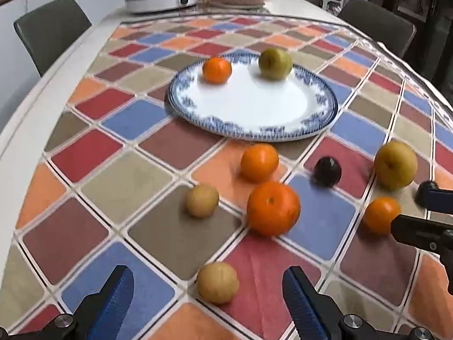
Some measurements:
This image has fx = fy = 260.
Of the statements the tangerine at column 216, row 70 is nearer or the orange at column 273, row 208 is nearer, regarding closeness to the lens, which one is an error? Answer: the tangerine is nearer
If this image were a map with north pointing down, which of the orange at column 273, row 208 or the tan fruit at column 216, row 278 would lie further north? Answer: the tan fruit
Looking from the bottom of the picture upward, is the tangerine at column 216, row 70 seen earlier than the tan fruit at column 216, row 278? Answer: no
